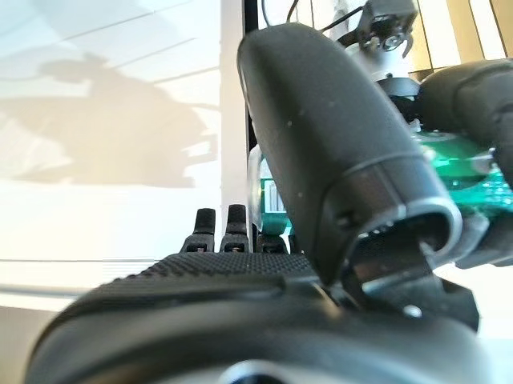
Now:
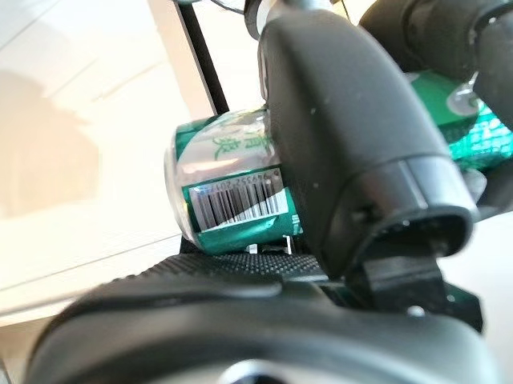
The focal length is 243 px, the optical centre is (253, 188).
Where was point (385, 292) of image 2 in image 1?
on the gripper
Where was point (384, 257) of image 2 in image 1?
on the gripper
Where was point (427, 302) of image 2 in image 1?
on the gripper
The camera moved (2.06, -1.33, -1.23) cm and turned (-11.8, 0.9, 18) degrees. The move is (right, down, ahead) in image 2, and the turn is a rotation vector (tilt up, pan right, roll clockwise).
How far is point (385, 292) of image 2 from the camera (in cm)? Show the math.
Same point in image 1: it moves with the camera, so can't triangulate
Depth ≈ 5.1 cm
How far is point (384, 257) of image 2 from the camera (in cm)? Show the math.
Same point in image 1: it moves with the camera, so can't triangulate
Depth ≈ 5.3 cm
